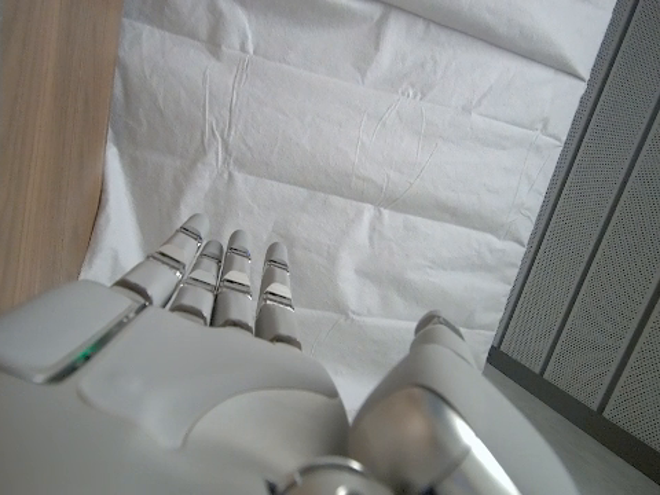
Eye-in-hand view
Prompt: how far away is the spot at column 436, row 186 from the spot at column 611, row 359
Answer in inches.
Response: 39.0

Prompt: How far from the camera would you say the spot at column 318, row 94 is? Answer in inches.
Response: 21.2

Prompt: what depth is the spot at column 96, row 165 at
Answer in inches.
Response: 16.5

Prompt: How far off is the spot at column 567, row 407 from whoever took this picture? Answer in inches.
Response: 48.8

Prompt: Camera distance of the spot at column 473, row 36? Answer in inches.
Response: 24.0

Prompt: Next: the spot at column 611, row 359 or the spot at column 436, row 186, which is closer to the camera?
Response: spot at column 436, row 186

